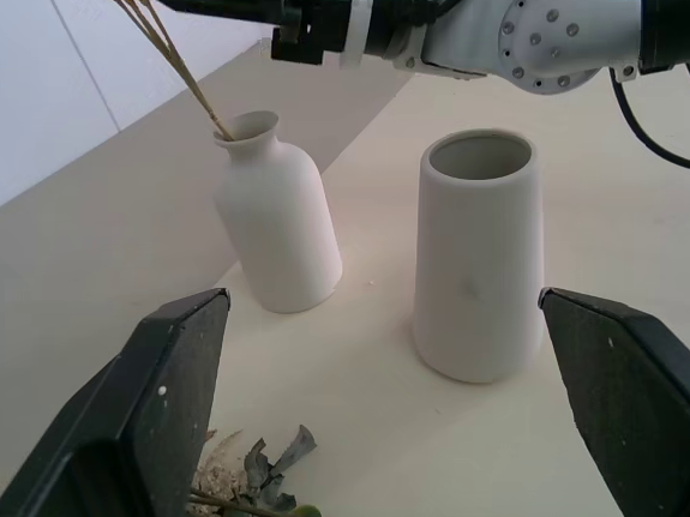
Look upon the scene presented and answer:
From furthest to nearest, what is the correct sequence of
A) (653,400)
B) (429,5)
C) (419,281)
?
1. (419,281)
2. (429,5)
3. (653,400)

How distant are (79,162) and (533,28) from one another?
0.662 m

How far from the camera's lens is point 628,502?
0.240ft

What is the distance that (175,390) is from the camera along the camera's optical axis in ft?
0.225

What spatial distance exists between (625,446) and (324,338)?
0.278 metres

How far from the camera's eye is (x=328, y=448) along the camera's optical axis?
0.917ft

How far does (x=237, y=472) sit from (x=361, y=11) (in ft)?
0.826

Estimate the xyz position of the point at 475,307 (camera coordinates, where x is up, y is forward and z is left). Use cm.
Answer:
(-2.7, 25.2, -7.0)

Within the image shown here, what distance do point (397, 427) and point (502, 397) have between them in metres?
0.066

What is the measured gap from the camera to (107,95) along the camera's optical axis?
71.7 centimetres

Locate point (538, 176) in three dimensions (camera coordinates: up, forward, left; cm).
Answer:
(3.7, 21.7, -8.8)

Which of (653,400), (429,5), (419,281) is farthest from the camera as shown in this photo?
(419,281)

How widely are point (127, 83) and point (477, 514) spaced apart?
77.1 cm

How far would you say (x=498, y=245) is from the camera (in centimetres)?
23.0

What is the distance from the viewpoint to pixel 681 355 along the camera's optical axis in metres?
0.068

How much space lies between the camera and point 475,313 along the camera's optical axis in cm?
25.4

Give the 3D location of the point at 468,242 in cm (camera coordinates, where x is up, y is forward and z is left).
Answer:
(0.7, 22.9, -6.0)

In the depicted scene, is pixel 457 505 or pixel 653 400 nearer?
pixel 653 400

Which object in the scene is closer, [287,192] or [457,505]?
[457,505]

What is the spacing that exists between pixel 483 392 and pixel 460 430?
0.094ft

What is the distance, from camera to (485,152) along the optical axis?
0.248 meters

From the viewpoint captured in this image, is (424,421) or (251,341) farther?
(251,341)

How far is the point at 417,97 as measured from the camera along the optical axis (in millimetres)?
633
